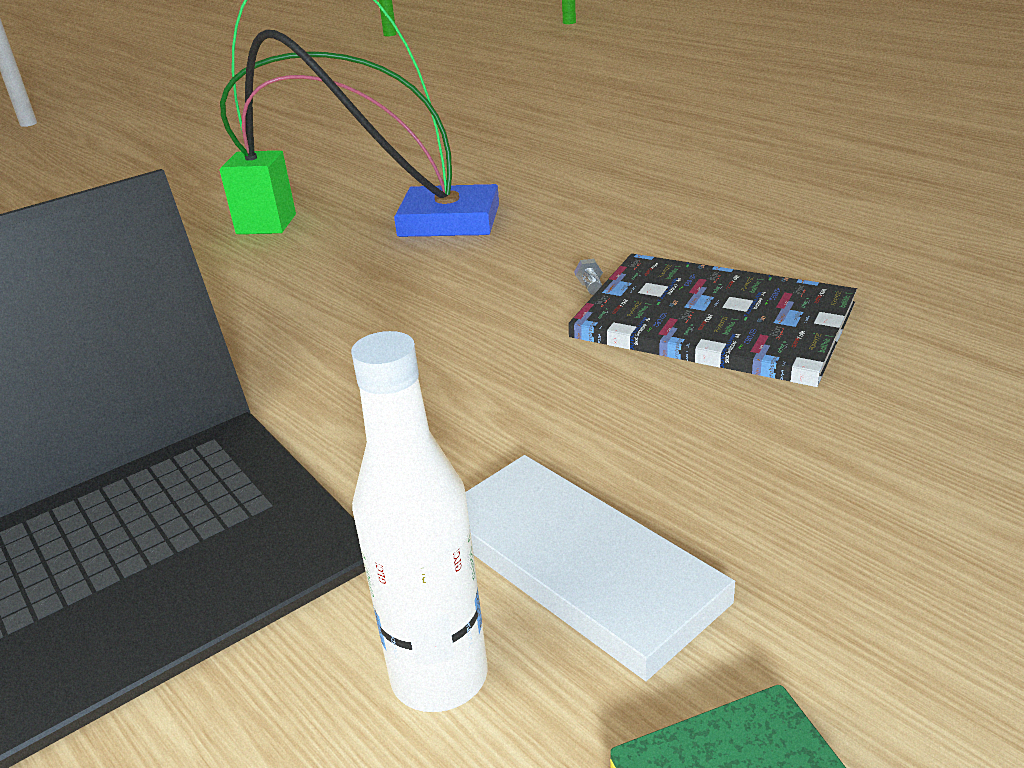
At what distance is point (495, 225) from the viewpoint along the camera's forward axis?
112.3 cm

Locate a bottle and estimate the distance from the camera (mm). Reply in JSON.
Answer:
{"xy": [415, 536], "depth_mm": 473}

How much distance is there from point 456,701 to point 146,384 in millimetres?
379

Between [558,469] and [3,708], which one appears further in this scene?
[558,469]

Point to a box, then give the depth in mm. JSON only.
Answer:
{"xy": [594, 565], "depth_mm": 608}

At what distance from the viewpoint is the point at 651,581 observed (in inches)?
23.33

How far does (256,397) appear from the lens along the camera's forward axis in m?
0.84

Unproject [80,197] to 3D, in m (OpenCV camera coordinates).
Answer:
(-0.322, -0.139, 0.699)

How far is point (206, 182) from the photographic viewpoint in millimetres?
1318

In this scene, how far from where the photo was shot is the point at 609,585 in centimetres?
59.2

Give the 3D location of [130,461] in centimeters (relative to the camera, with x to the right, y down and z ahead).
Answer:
(-30.7, 6.2, 75.6)

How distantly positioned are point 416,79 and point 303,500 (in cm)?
117.2

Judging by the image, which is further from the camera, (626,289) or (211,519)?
(626,289)

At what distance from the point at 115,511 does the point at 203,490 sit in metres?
0.07

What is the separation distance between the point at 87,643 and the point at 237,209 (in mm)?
660

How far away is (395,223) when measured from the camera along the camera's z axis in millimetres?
1104

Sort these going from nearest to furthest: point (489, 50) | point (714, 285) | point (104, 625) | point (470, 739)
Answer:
point (470, 739) < point (104, 625) < point (714, 285) < point (489, 50)

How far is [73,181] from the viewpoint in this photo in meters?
1.36

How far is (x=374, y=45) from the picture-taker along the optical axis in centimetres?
192.1
